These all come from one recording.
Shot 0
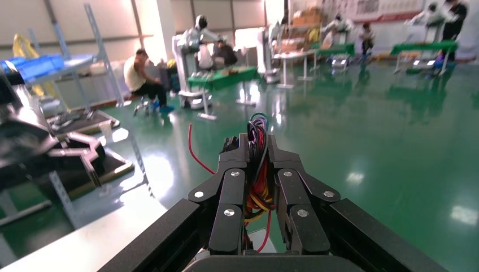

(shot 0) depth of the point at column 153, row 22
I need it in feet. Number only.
18.2

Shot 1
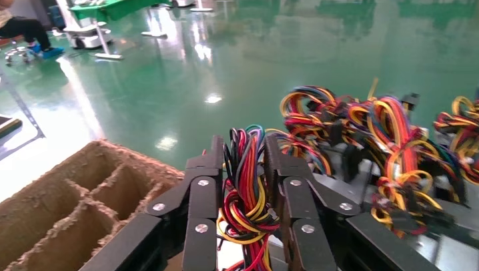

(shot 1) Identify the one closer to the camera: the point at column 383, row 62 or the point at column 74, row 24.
point at column 383, row 62

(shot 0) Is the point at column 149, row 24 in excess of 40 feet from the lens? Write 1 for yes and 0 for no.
0

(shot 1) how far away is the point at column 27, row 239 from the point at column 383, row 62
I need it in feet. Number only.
10.7

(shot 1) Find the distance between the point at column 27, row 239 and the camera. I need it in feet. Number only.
1.6

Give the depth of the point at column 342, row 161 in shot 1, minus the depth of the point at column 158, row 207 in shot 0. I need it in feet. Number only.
-2.2

